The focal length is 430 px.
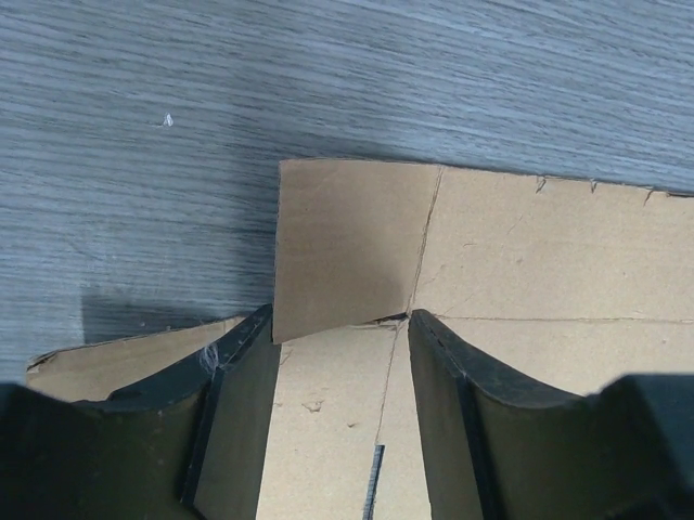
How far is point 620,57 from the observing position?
0.485ft

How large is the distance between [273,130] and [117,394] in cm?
8.8

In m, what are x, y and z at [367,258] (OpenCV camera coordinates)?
(0.007, -0.001, 0.146)

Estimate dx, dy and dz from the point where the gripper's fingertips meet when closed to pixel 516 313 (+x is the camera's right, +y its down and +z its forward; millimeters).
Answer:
(71, 4, 24)

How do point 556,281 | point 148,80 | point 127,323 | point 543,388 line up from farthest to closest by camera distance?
1. point 556,281
2. point 127,323
3. point 148,80
4. point 543,388

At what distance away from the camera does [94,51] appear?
0.373 ft

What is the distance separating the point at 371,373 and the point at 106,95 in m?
0.128

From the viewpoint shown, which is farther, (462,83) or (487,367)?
(462,83)

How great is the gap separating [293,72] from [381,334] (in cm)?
9.5

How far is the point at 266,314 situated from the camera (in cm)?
13.2

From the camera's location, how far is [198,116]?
0.125 m

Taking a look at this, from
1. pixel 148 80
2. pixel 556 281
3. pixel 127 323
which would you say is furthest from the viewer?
pixel 556 281

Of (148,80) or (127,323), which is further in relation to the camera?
(127,323)

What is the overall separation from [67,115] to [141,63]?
0.025 meters

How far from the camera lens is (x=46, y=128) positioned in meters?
0.117

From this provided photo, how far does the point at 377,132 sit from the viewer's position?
138mm

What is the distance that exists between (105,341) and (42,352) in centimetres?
2.0

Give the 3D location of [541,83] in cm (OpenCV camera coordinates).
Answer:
(6.7, -6.1, 14.5)

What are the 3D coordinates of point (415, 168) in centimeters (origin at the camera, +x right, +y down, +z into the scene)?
(2.3, -3.1, 14.2)

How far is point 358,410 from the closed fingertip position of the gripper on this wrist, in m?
0.049

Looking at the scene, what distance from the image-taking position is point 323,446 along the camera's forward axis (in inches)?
6.87

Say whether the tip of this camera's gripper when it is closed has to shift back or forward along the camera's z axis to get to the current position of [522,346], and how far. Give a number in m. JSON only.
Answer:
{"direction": "forward", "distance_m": 0.031}

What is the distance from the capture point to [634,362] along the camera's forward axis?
0.200 meters

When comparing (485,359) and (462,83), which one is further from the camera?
(462,83)

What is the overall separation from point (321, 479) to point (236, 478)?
0.100 m

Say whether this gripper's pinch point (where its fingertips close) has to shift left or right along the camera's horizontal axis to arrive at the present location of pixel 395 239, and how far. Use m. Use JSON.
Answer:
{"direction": "right", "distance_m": 0.019}

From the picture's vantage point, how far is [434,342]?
4.23 inches
